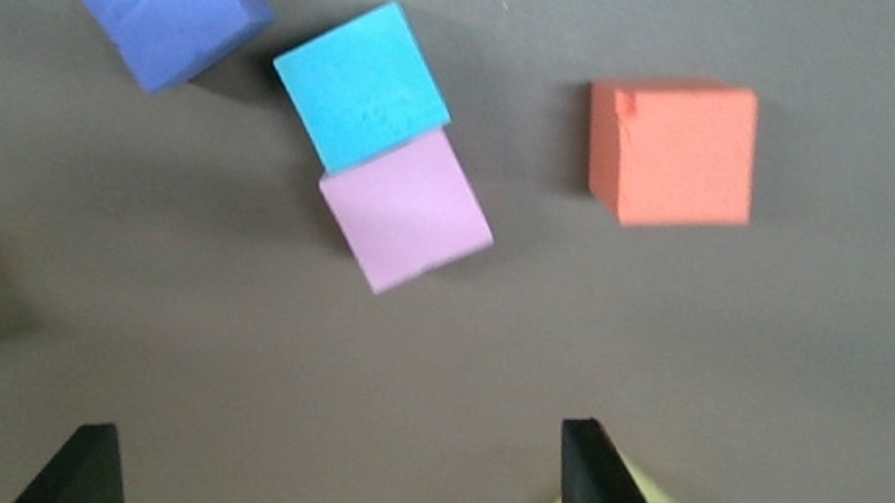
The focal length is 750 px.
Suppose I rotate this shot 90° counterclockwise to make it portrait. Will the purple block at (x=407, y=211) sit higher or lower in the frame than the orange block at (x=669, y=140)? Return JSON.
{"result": "lower"}
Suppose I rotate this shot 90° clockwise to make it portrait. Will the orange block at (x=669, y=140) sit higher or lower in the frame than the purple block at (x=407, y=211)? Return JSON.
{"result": "lower"}
